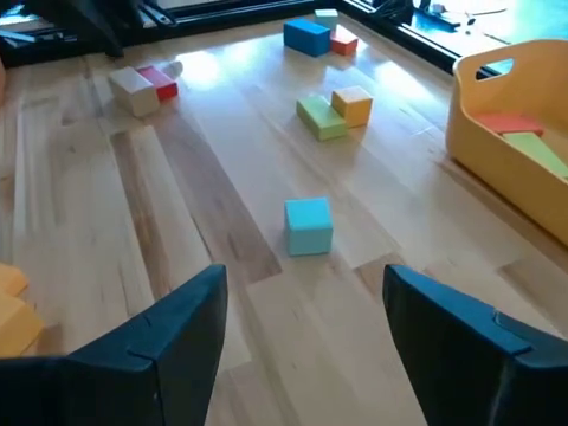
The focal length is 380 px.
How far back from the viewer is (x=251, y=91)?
1.471 ft

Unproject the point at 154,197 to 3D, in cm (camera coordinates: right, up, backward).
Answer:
(-10.9, 1.3, -31.9)

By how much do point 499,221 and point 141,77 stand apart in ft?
1.226

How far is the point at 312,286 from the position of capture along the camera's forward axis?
25.9 centimetres

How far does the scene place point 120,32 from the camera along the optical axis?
0.524 metres

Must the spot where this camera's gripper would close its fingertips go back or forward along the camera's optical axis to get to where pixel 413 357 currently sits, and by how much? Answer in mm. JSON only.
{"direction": "back", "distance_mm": 21}

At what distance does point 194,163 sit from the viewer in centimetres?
35.1

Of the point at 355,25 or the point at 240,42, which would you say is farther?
the point at 355,25

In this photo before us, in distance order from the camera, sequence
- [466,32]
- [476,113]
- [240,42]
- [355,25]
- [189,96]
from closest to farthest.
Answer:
[476,113], [189,96], [240,42], [355,25], [466,32]

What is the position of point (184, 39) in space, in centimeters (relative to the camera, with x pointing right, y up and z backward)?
(-14.5, 25.2, -55.3)

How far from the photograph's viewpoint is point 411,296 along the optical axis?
8.8 centimetres

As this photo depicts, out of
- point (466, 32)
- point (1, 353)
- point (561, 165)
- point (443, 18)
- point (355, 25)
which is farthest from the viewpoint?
point (443, 18)

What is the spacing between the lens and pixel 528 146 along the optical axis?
32.2 cm

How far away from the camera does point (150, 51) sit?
526 millimetres

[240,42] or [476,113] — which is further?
[240,42]

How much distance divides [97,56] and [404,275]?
55.6cm

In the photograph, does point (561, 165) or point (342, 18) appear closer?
point (561, 165)

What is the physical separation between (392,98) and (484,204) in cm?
17.7

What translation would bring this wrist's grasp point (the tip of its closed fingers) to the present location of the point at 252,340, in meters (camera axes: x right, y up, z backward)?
(-0.026, -0.058, -0.121)

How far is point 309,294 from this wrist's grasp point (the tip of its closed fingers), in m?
0.150

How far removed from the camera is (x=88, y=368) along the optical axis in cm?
4.1

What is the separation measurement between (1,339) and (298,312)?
0.557 feet

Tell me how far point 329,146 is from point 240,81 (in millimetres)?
165

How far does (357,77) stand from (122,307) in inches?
14.86

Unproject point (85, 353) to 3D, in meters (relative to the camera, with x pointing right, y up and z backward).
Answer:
(-0.031, -0.022, -0.059)

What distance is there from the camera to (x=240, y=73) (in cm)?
48.0

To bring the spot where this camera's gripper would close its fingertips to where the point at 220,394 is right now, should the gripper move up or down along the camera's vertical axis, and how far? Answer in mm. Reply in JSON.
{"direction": "down", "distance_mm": 80}
